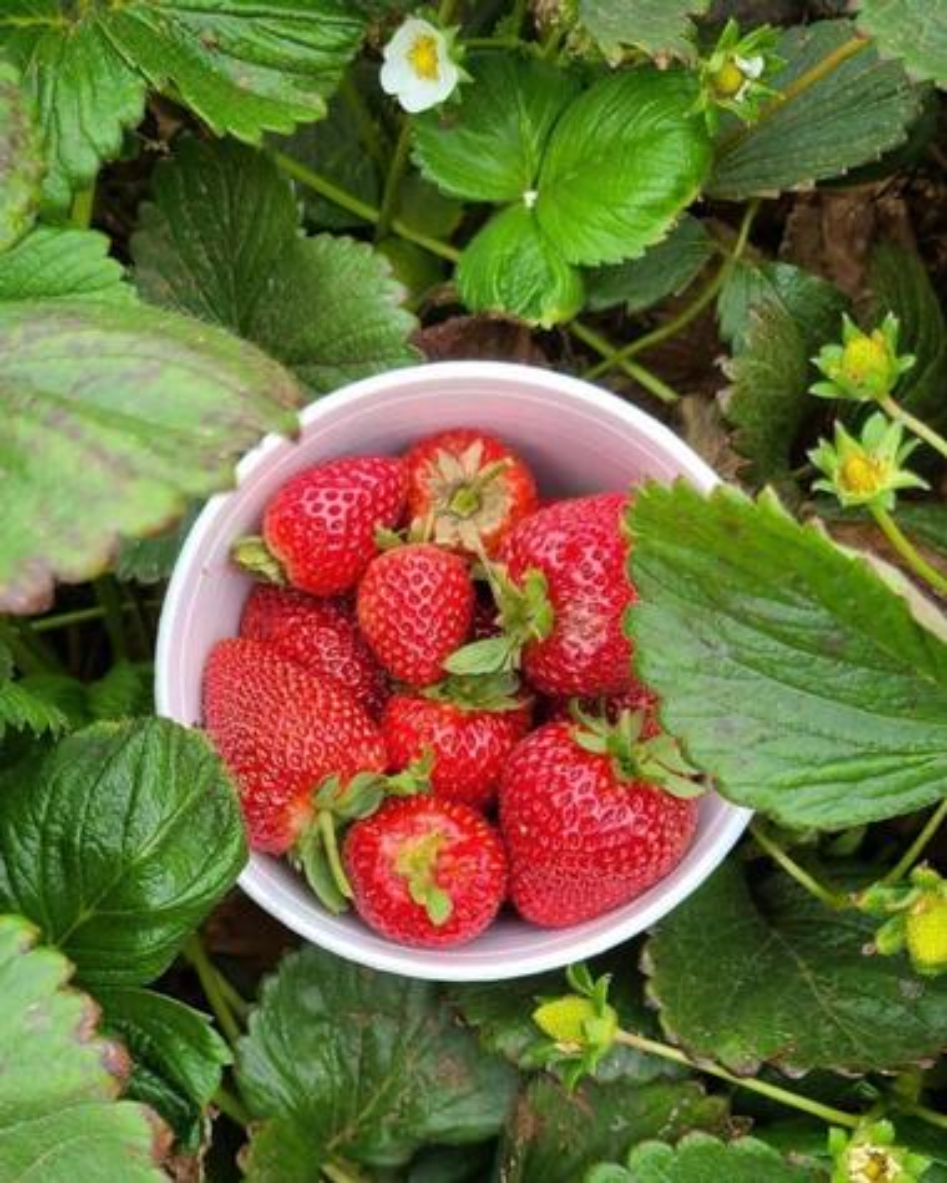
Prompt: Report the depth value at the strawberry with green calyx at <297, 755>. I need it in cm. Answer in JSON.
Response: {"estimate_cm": 65.4}

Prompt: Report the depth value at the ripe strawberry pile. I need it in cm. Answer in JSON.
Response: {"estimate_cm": 66.3}

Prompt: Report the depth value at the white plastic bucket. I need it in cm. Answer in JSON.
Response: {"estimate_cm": 69.3}

